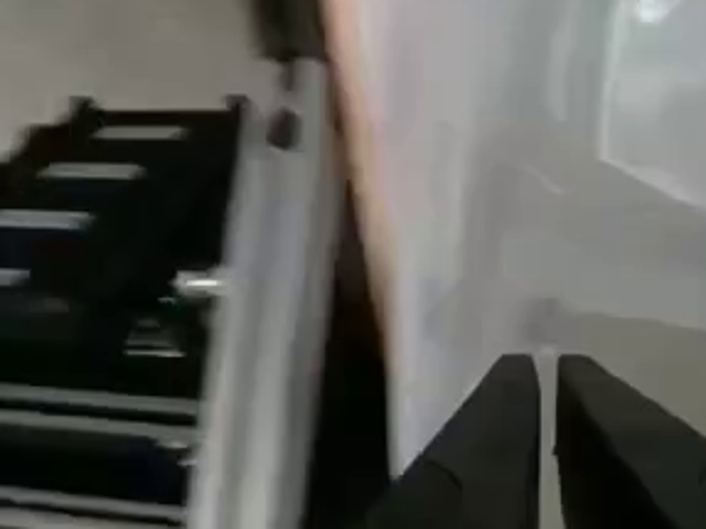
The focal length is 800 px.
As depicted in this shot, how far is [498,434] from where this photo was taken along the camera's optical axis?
3.11 inches

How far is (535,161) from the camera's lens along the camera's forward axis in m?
0.206

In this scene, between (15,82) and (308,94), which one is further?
(15,82)

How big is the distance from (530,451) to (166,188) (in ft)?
1.076

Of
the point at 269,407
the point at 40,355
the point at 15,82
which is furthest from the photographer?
the point at 15,82

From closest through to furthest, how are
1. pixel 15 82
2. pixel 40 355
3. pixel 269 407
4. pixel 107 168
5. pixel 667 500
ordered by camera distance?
1. pixel 667 500
2. pixel 269 407
3. pixel 40 355
4. pixel 107 168
5. pixel 15 82

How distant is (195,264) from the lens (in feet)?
1.124

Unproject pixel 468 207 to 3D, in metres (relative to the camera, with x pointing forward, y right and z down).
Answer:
(0.220, 0.032, -0.016)

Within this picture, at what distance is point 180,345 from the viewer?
1.013 feet

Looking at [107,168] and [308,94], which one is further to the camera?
[107,168]

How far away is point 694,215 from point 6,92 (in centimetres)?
112.1

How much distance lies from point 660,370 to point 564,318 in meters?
0.031

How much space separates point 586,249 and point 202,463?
113 mm

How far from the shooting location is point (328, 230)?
216mm

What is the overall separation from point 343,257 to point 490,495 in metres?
0.159

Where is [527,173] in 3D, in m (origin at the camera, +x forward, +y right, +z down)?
(0.208, 0.047, -0.024)

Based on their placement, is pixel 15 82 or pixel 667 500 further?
pixel 15 82

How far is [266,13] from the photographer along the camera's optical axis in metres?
0.209

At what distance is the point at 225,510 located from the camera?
0.191m

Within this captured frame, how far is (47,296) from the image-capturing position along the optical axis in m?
0.321

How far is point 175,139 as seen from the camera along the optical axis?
432mm

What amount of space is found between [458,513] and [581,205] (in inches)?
6.19

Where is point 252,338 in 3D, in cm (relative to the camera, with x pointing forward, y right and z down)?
(19.9, -2.3, 1.8)
